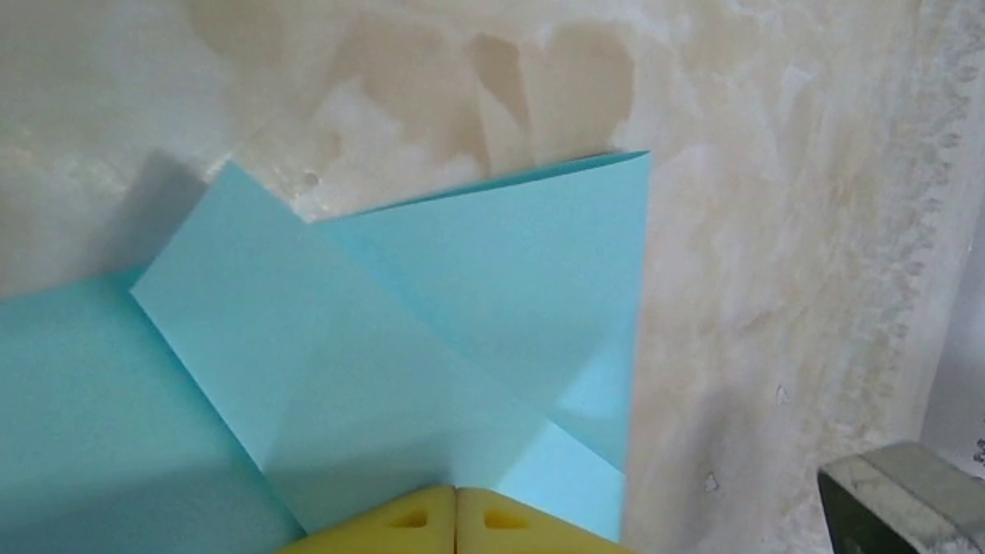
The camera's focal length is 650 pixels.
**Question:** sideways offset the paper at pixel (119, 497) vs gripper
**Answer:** Close to 32 mm to the left.

